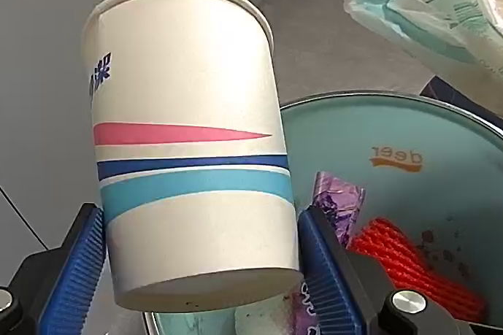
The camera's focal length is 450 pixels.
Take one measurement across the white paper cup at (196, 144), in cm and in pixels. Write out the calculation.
Physical size ~ 5.1 cm
Edges: (96, 158), (282, 133)
Size in pixels = sqrt((282 - 96)**2 + (158 - 133)**2) = 188 px
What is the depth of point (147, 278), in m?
0.097
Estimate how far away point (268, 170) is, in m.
0.112
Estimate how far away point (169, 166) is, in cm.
10.7
